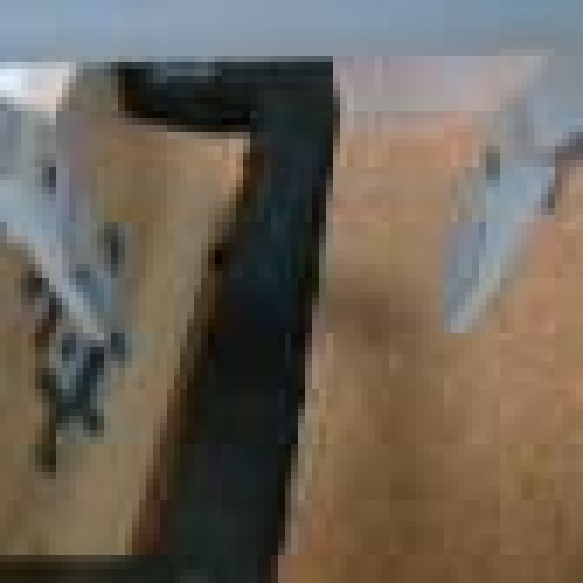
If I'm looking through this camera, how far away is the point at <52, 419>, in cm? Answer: Roughly 22.8cm from the viewpoint.
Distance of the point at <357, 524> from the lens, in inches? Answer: Estimated at 12.5in.
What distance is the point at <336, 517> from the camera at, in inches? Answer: Around 12.6in.
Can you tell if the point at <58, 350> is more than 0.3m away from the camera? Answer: No
